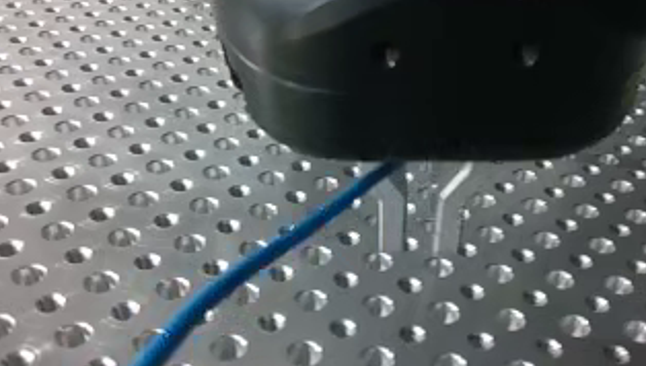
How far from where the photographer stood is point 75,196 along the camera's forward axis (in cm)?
21.7

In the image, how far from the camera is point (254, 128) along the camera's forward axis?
260 mm

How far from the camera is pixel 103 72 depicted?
0.289 meters

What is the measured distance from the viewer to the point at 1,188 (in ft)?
0.710

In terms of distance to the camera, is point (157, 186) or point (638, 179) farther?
point (638, 179)

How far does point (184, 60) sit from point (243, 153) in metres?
0.087

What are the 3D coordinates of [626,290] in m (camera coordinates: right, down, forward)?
(0.100, 0.036, 0.199)

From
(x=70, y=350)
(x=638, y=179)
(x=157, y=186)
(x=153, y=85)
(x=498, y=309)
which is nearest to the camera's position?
(x=70, y=350)

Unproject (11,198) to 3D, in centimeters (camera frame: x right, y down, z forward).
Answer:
(-10.1, 0.5, 21.3)

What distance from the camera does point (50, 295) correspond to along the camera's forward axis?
0.589 ft

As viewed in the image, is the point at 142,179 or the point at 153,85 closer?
the point at 142,179

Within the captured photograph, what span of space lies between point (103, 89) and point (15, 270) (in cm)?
11.2

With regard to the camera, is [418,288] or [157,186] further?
[157,186]

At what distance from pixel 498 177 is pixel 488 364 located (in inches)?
3.80

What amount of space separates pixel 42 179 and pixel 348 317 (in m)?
0.118

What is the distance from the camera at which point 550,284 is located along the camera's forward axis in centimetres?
19.6

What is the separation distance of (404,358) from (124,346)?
0.074m

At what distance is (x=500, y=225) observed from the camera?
0.220 m

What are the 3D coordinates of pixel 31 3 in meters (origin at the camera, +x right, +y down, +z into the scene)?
(-0.152, -0.094, 0.346)

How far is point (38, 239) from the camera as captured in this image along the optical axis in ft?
0.648

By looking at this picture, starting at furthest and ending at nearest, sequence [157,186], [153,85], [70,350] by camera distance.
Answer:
1. [153,85]
2. [157,186]
3. [70,350]

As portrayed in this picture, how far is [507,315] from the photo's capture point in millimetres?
184

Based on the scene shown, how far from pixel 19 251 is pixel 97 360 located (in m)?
0.051
